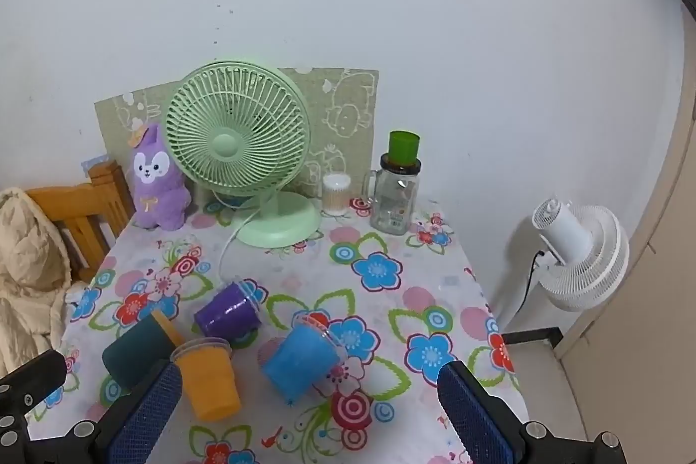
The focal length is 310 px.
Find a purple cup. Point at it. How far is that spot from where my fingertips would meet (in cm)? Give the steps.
Where the fingertips would meet: pixel (311, 359), depth ≈ 12.9 cm
Purple cup: pixel (229, 317), depth ≈ 37.4 cm
Ahead = object depth - fingertip depth = 37.4 - 12.9 = 24.5 cm
Right of the fingertips ≈ -10.0 cm
Down from the fingertips ≈ 1.7 cm
Straight-line distance = √(ahead² + right² + down²) = √(24.5² + (-10.0)² + 1.7²) = 26.5 cm
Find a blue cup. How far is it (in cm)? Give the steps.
Location: (310, 351)
Edges: (271, 381), (330, 333)
Span in the image = √((330 - 271)² + (381 - 333)²) = 76 px
Real span ≈ 8.2 cm
Distance = focal length × real span / span in the image = 310 × 8.2 / 76 = 33.4 cm
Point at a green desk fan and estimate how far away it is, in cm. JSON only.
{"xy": [237, 127], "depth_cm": 35.4}
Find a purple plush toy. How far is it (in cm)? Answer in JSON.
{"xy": [162, 197], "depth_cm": 55.1}
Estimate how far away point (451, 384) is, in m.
0.098
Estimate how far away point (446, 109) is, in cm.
52.2
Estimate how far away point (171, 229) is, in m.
0.597
